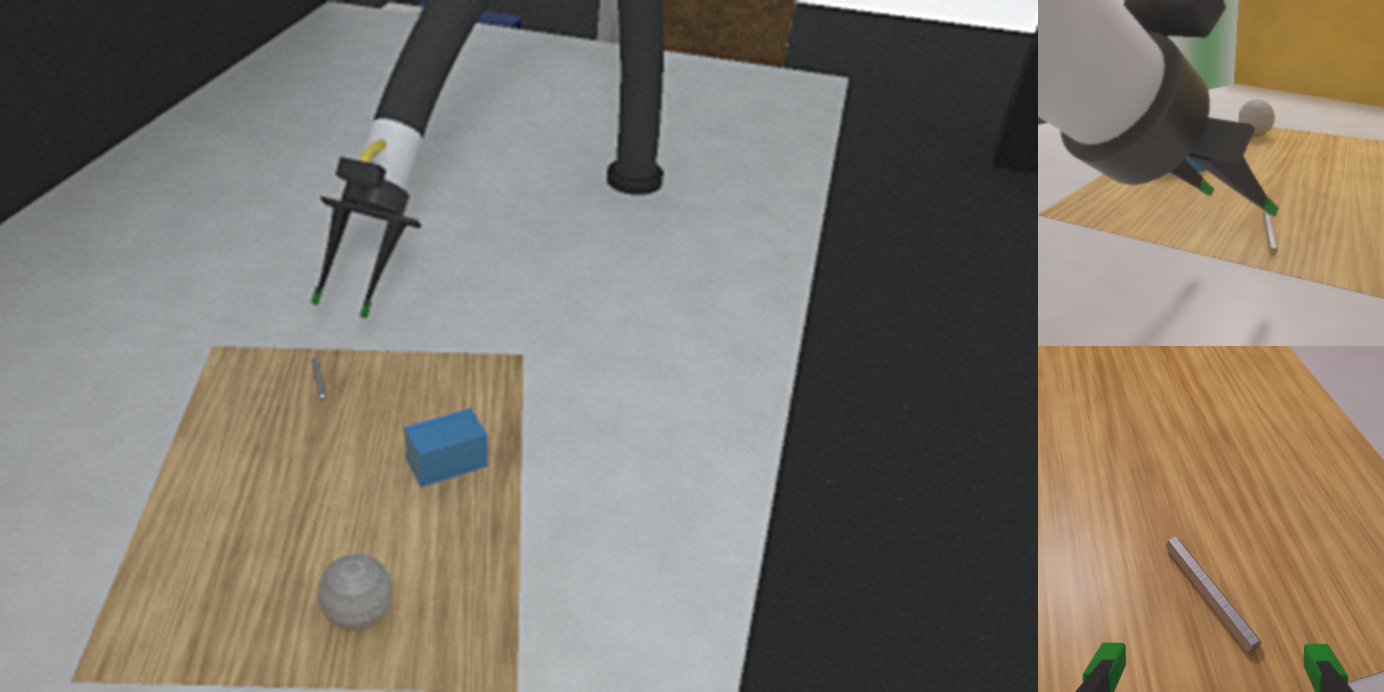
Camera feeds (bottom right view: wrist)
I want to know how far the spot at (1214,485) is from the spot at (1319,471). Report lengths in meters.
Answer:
The distance is about 0.069 m.
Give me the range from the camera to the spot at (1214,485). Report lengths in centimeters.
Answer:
28.2 cm or so.
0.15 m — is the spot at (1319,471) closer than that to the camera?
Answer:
no
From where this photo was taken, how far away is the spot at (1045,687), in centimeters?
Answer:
About 19.6 cm.
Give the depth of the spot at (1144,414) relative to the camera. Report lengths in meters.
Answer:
I'd say 0.327 m.
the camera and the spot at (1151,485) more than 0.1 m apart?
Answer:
yes
